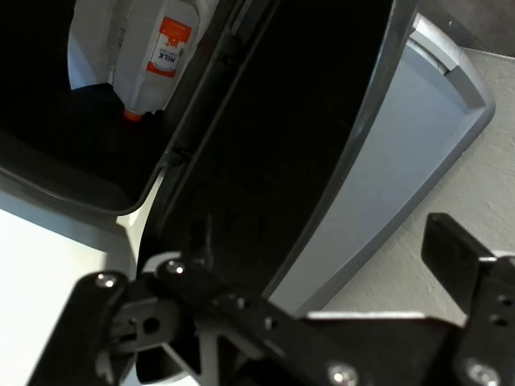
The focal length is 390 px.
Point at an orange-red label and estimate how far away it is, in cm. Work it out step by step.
Pixel: (174, 31)
Edge pixels: (159, 74), (178, 22)
Size in the image = sqrt((178 - 159)**2 + (74 - 22)**2) = 55 px
Real size ~ 10.0 cm
Distance from the camera = focal length * real size / size in the image = 390 * 10.0 / 55 = 70.9 cm
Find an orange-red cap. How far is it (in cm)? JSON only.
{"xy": [134, 117], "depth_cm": 80.4}
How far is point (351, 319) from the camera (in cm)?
9.7
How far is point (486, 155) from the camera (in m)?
0.522
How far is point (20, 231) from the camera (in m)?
0.517
